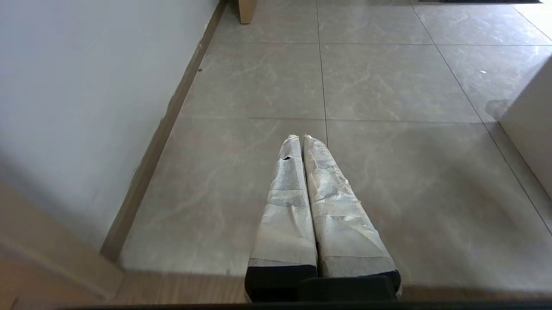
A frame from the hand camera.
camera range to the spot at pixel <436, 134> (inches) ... 41
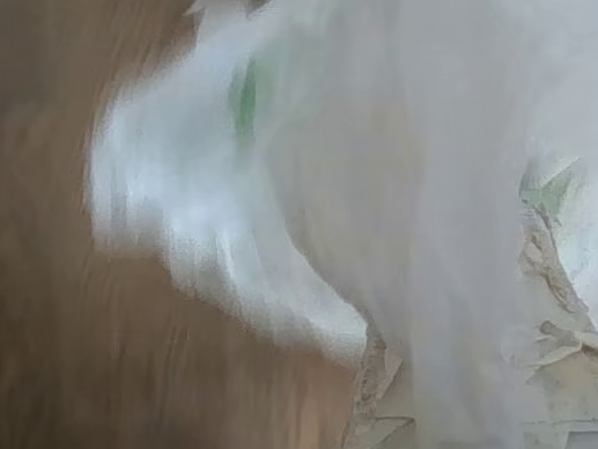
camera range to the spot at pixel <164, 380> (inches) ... 28
